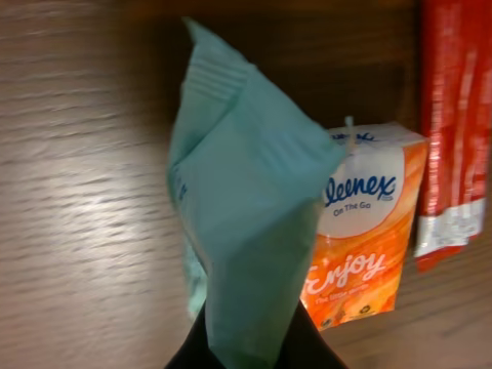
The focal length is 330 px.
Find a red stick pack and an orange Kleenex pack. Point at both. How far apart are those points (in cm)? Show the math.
Red stick pack: at (457, 123), depth ≈ 11.8 cm
Orange Kleenex pack: at (370, 236), depth ≈ 11.1 cm
Difference across the image ≈ 5.2 cm
Depth difference = 11.8 − 11.1 = 0.7 cm
Straight-line distance = √(difference across the image² + depth difference²) = √(5.2² + 0.7²) = 5.2 cm
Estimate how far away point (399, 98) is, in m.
0.120
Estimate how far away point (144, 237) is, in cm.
12.4
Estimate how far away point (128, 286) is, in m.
0.133
